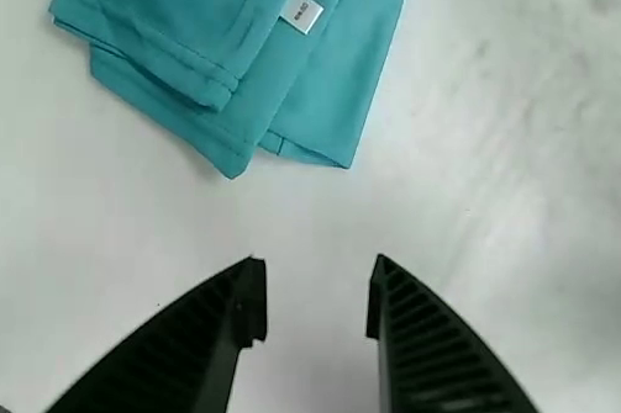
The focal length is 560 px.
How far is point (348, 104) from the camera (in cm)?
25.2
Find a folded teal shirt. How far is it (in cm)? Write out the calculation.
Position in the image: (243, 12)
Endpoints: (84, 40), (391, 40)
Size in the image = 391 - 84 = 307 px
Physical size ≈ 14.5 cm
Distance from the camera = focal length × physical size / size in the image = 560 × 14.5 / 307 = 26.4 cm
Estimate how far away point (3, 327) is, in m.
0.296
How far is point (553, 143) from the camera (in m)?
0.245
